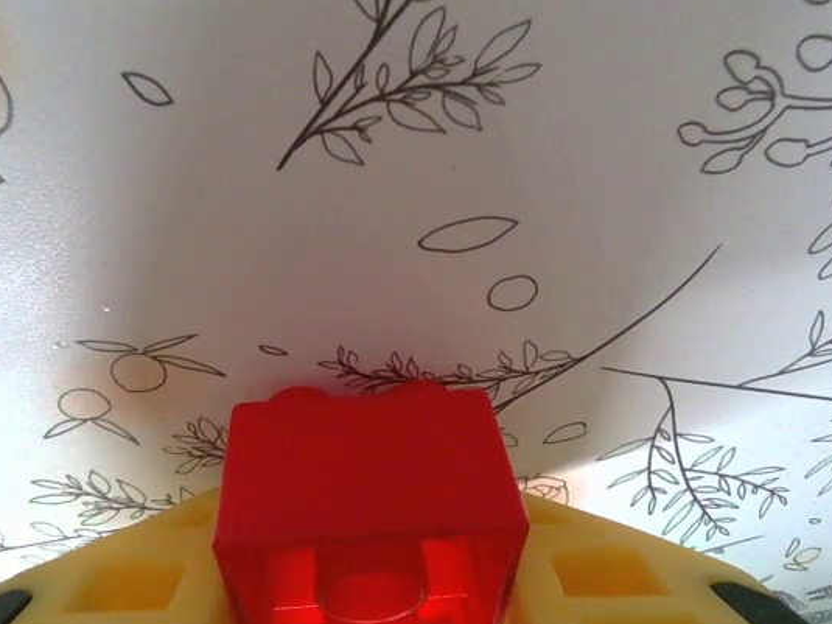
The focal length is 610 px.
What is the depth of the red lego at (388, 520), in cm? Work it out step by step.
Real span ≈ 3.3 cm
Opposite edges: (218, 520), (526, 520)
Apparent span = 526 - 218 = 308 px
Distance from the camera = focal length × real span / apparent span = 610 × 3.3 / 308 = 6.5 cm
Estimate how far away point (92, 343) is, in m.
0.072
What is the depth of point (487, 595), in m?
0.071
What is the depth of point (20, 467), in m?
0.083
